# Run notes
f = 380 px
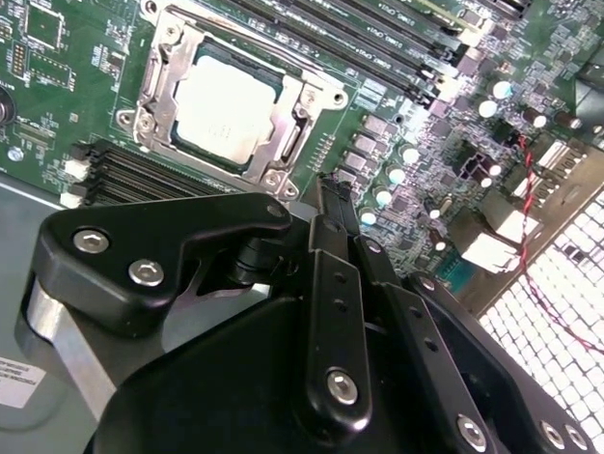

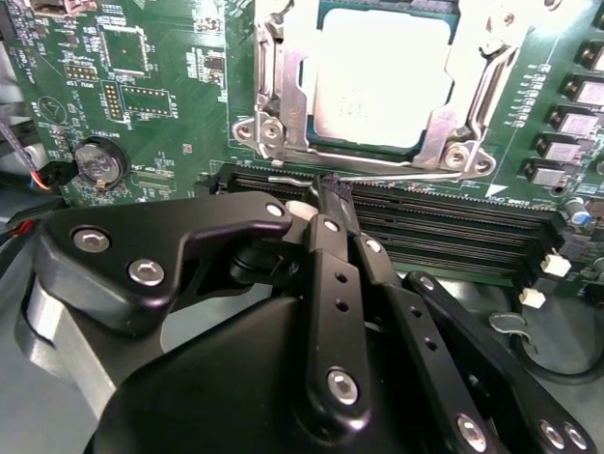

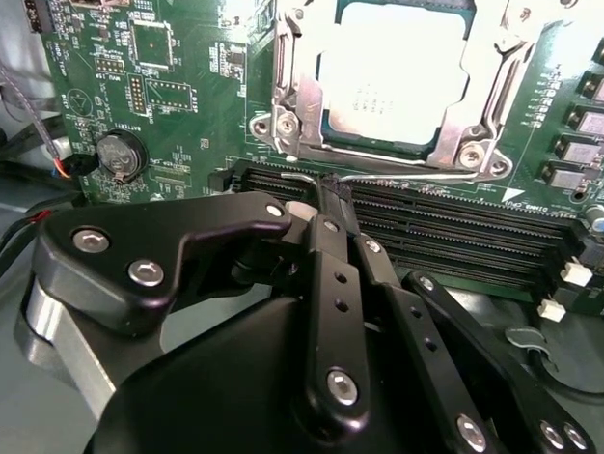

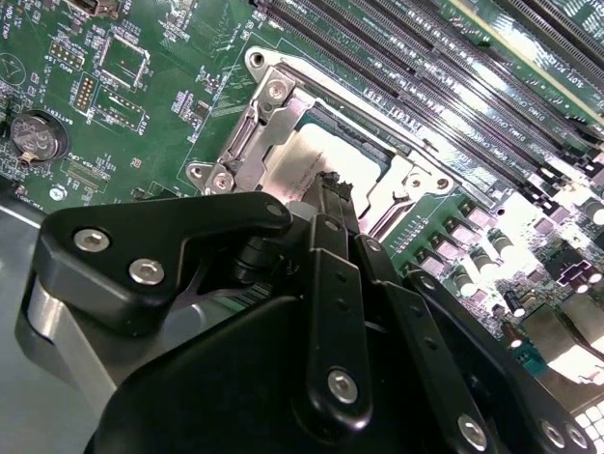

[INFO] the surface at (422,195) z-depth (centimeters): 16.8
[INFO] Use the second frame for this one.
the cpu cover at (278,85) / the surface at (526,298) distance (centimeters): 13.3
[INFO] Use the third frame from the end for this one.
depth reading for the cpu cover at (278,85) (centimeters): 13.3
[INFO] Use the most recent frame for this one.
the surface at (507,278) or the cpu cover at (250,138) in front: cpu cover at (250,138)
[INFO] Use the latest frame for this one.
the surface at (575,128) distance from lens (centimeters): 15.1
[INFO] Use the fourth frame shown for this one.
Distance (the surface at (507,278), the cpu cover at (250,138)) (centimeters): 14.4
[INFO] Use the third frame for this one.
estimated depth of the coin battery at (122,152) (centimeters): 17.0
